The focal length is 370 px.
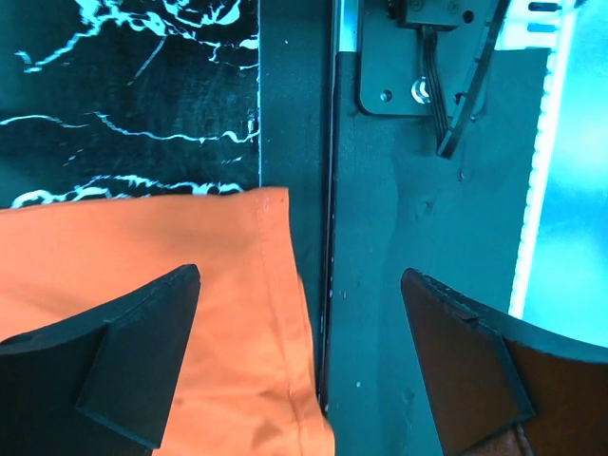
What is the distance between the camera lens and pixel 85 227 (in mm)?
214

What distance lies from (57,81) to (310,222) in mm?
158

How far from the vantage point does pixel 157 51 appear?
19.5cm

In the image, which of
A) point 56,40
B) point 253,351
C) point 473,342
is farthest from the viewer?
point 253,351

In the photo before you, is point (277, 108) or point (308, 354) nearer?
point (277, 108)

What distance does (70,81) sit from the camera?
195 millimetres

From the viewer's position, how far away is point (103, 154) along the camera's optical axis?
205 mm

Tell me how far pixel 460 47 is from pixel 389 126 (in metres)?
0.053

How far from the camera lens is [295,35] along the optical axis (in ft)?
0.676

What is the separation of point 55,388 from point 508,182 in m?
0.235

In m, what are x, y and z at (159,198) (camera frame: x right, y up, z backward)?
(-0.084, 0.019, -0.212)

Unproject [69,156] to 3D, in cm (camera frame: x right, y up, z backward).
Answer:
(-13.1, 4.2, -20.4)

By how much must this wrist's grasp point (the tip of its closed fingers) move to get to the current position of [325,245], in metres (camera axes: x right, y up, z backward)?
(0.014, 0.011, -0.084)

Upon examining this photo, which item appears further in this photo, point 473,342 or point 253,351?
point 253,351

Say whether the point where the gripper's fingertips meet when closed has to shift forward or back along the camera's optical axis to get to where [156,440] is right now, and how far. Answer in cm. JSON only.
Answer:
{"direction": "back", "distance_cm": 3.9}

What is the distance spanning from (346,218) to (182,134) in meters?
0.105

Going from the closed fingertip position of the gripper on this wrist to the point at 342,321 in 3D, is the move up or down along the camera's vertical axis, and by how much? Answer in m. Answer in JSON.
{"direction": "down", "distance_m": 0.039}

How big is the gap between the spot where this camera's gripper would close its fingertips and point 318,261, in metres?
0.087

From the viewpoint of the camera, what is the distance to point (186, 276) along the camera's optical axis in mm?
135

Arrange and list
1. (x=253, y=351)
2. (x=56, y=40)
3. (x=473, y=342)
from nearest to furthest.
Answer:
(x=473, y=342)
(x=56, y=40)
(x=253, y=351)

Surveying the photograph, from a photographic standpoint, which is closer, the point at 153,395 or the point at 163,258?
the point at 153,395

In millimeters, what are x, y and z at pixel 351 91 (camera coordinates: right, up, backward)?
(25, 77, -204)

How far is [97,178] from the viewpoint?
208mm

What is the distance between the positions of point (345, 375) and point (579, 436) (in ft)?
0.660

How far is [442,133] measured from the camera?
0.628 ft

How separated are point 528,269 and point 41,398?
0.843 feet

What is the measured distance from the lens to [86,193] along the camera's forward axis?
209 mm
